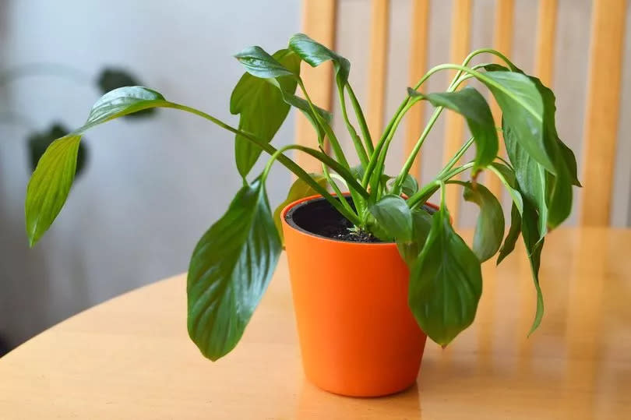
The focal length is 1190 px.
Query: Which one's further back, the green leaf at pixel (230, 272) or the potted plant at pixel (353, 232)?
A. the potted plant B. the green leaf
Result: A
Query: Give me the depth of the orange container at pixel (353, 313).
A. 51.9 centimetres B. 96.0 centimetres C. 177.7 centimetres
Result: B
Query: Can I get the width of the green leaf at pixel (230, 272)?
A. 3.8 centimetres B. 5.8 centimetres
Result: B
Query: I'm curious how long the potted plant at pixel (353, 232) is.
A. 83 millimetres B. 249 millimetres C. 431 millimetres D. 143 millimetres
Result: C
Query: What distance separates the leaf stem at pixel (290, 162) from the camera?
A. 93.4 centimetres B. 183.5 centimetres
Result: A
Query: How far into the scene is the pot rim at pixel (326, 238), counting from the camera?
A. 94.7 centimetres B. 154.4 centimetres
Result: A
